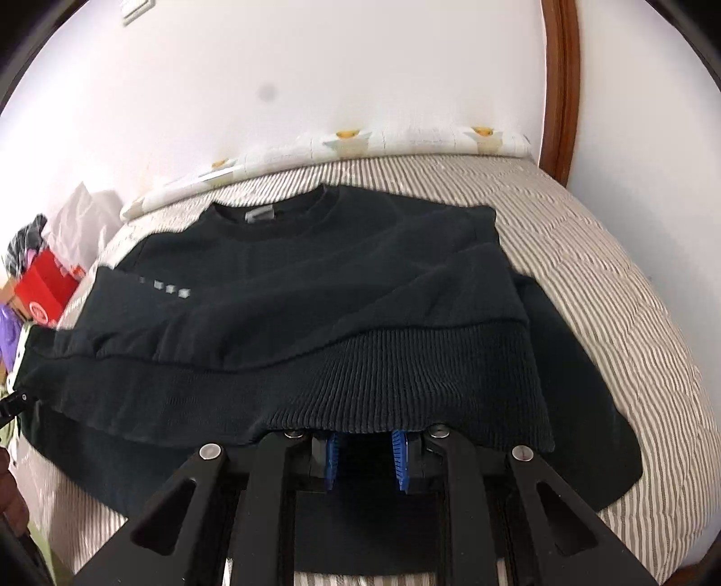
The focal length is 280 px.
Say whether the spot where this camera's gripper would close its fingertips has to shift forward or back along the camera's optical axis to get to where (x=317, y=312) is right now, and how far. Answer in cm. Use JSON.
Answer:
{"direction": "forward", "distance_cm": 3.8}

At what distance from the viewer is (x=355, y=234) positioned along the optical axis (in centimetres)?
25.4

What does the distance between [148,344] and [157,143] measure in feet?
1.644

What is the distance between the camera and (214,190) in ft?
1.460

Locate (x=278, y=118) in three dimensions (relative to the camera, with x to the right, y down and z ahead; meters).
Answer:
(-0.154, -0.341, 0.408)

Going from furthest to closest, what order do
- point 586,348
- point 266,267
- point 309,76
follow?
point 309,76, point 266,267, point 586,348

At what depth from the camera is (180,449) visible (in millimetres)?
120

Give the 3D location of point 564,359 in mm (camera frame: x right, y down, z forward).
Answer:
(129, 35, 142)

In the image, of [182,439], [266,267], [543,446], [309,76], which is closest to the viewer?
[543,446]

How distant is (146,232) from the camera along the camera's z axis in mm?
380

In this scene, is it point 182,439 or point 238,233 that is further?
point 238,233

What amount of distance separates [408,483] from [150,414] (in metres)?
0.168

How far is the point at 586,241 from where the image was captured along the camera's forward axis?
0.801 ft

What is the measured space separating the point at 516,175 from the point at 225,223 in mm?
434

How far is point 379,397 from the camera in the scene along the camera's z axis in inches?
3.83

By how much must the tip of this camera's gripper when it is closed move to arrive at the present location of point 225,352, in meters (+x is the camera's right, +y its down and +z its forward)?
(-0.089, -0.006, 0.032)

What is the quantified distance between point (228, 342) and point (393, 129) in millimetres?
443

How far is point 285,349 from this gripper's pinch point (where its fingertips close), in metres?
0.056

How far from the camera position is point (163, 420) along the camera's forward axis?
0.429 ft

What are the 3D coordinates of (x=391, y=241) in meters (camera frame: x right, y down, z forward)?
(0.023, -0.051, 0.220)

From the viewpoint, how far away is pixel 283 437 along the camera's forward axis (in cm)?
7.4

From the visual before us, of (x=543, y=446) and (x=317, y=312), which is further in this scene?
(x=317, y=312)

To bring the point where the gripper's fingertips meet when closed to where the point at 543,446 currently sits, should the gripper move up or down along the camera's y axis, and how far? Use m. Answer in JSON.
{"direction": "down", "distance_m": 0.021}

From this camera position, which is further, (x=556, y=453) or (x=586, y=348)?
(x=586, y=348)

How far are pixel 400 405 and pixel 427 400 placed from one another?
0.011 m

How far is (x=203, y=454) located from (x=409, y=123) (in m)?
0.540

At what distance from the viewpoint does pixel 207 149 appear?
43.0 centimetres
